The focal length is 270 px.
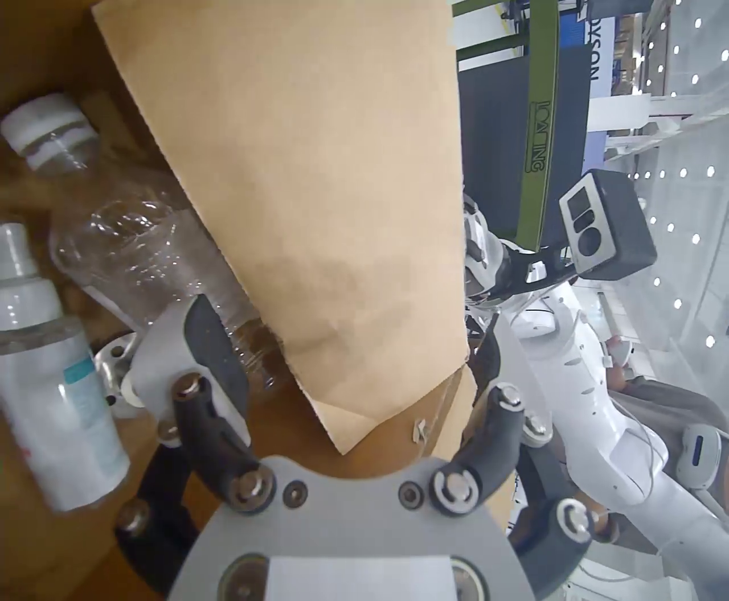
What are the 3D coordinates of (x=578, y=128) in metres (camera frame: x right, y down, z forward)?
(0.834, -0.659, 0.950)

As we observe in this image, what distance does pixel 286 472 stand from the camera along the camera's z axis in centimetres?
6.0

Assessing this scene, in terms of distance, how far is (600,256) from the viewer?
0.517ft

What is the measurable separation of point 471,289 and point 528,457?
0.585 feet

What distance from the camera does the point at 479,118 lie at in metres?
0.98

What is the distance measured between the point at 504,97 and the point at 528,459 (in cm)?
123.7

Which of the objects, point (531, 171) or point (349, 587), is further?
point (531, 171)

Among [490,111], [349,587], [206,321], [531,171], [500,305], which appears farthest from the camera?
[490,111]

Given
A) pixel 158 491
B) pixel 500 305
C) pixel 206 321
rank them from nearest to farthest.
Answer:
pixel 158 491 < pixel 206 321 < pixel 500 305

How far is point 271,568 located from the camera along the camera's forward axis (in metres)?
0.05

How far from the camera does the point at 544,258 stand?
0.23 meters

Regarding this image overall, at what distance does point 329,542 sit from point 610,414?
442mm

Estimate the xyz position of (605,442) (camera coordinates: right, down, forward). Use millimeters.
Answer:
(324, 180, 328)

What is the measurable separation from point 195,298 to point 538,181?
85.3cm

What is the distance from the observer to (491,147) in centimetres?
96.7

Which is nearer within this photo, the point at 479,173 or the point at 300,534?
the point at 300,534

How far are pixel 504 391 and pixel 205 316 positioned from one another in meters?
0.10

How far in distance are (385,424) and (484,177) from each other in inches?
43.16

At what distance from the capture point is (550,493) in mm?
68

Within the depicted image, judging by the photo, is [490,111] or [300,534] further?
[490,111]

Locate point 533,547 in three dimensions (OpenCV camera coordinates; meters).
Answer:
(0.042, 0.057, 0.059)

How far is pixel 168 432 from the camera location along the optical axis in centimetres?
7.2

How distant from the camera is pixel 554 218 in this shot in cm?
103.2
